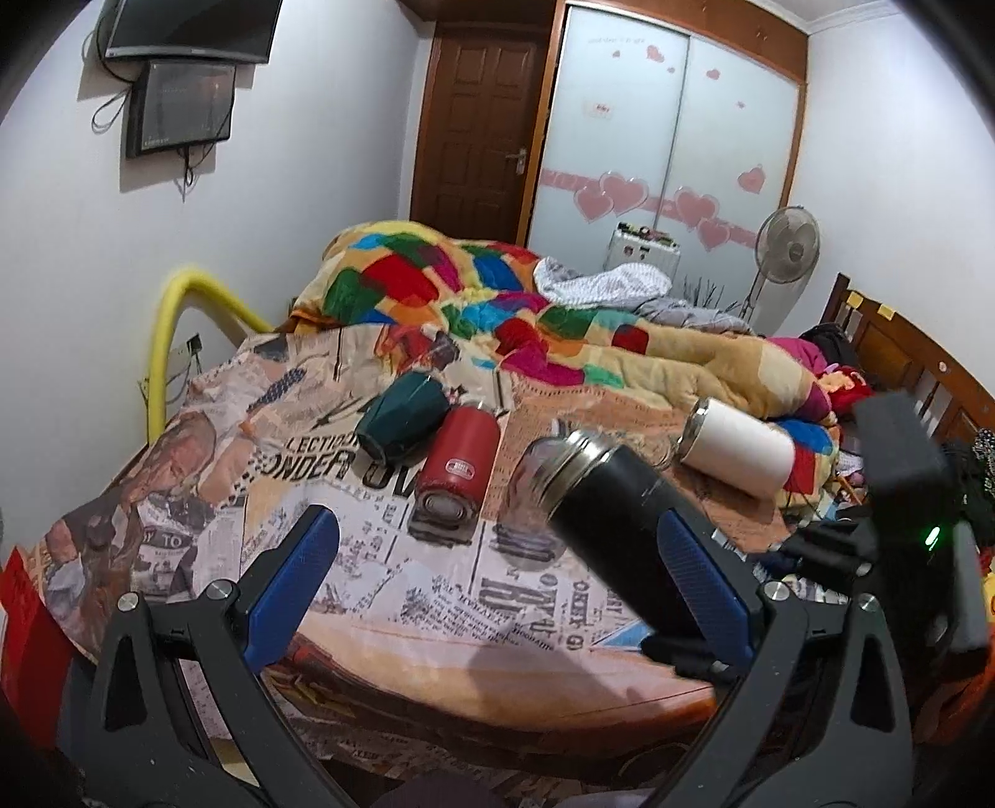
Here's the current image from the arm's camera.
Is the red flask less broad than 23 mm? no
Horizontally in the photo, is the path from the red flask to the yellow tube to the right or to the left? left
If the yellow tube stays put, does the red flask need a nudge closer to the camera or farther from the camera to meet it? farther
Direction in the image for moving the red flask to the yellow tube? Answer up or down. up
